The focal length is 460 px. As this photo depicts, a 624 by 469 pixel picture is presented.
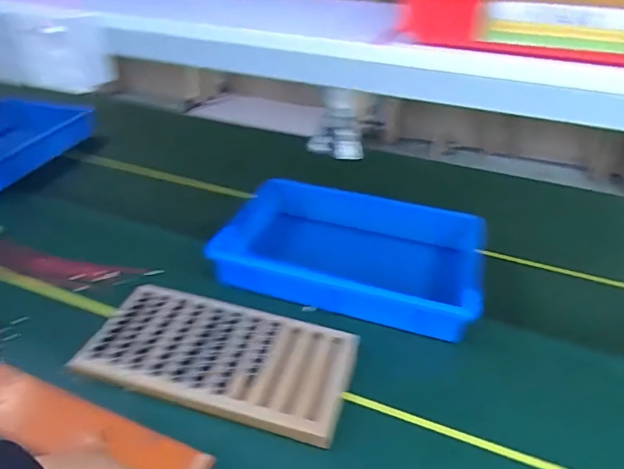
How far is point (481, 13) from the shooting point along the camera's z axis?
0.416 metres

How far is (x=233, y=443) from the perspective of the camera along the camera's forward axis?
55.5cm

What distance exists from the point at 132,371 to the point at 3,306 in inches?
10.60

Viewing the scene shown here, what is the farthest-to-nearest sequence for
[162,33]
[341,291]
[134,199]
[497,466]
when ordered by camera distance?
1. [134,199]
2. [341,291]
3. [497,466]
4. [162,33]

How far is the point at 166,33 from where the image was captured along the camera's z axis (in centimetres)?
48.4

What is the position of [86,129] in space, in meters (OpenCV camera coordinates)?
(-0.549, -0.255, 1.122)

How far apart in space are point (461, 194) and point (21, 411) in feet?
3.448

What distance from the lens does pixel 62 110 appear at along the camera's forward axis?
3.563ft

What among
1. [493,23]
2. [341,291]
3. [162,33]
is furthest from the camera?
[341,291]

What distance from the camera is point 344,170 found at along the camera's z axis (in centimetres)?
123.1

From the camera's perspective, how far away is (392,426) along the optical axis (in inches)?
22.89

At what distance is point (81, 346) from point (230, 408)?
22.3 centimetres

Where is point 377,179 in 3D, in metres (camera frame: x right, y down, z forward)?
(0.184, -0.154, 1.293)

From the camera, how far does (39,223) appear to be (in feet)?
2.827

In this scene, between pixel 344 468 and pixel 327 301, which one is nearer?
pixel 344 468

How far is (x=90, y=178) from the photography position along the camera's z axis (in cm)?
104.4

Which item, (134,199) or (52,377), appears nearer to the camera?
(52,377)

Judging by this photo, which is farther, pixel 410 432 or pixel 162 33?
pixel 410 432

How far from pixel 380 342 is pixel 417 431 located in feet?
0.578

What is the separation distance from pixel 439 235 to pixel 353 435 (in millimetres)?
447

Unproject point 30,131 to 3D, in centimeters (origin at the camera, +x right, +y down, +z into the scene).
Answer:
(-67.8, -24.9, 111.2)

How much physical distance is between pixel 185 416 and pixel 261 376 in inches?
4.05

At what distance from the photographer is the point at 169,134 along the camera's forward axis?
3.977 ft
